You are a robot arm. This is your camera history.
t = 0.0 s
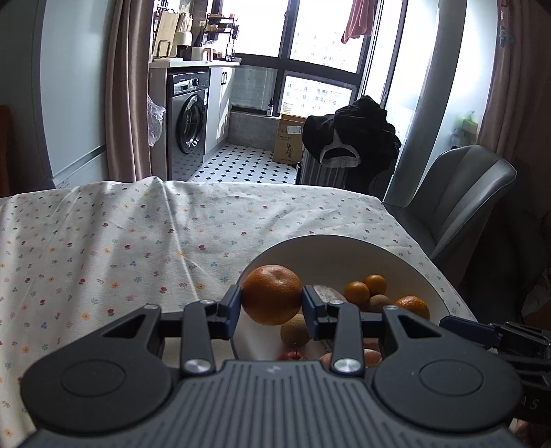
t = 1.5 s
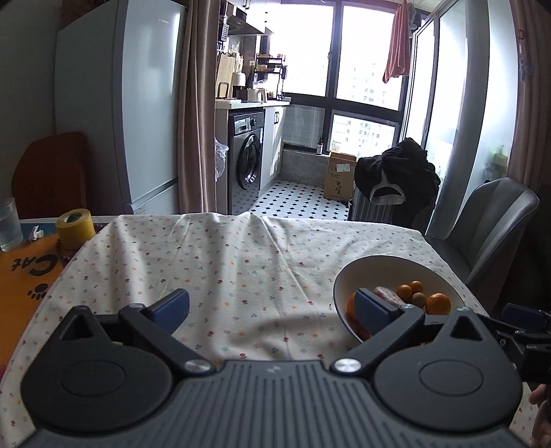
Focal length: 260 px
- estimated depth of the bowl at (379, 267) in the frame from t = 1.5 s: 14.6 inches
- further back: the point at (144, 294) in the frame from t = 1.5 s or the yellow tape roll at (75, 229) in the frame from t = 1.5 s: The yellow tape roll at (75, 229) in the frame from t = 1.5 s
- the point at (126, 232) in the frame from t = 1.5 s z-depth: 17.1 inches
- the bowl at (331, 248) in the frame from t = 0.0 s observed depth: 10.3 inches
